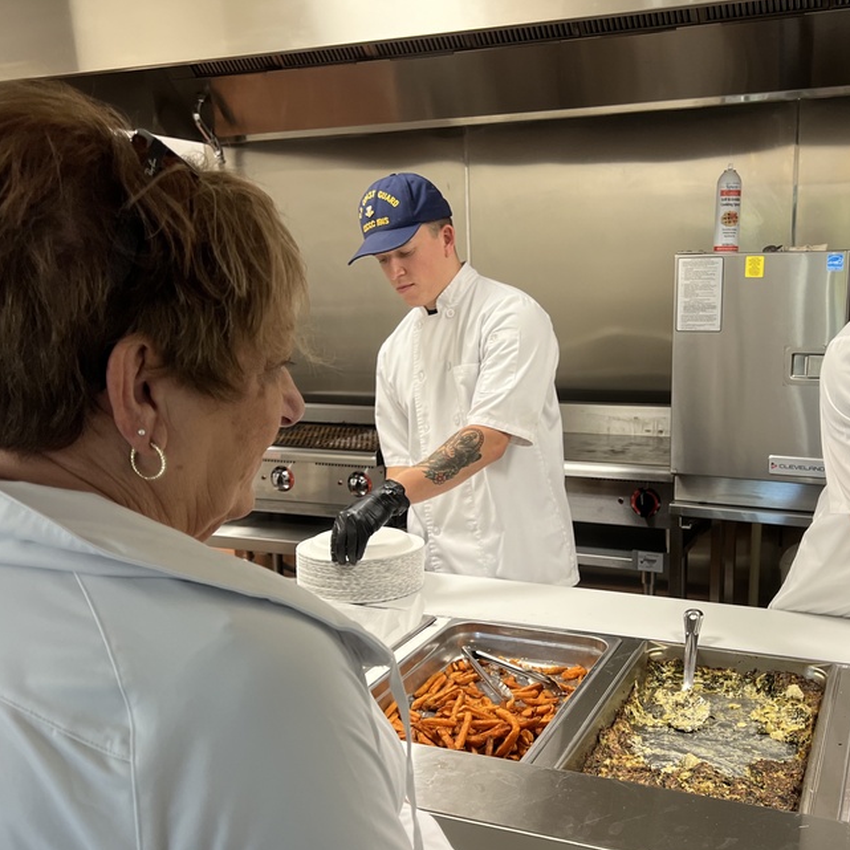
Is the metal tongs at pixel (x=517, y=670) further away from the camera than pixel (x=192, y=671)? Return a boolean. True
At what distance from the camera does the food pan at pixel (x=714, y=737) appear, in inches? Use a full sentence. Seen from the camera, the food pan at pixel (x=714, y=737) lies at a depth of 66.3 inches.
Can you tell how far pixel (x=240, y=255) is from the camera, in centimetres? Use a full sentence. In camera coordinates, pixel (x=240, y=255) has a depth of 103.7 centimetres.
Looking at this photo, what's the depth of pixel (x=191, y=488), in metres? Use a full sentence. Pixel (x=191, y=488) appears at a camera distance of 1.074 metres.
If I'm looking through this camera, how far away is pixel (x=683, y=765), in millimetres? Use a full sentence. Pixel (x=683, y=765) sits 1614 millimetres from the camera.
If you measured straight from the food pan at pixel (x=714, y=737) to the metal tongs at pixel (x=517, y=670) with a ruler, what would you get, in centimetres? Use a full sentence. The actual distance between the food pan at pixel (x=714, y=737) and the metal tongs at pixel (x=517, y=670) is close to 36.2 centimetres.
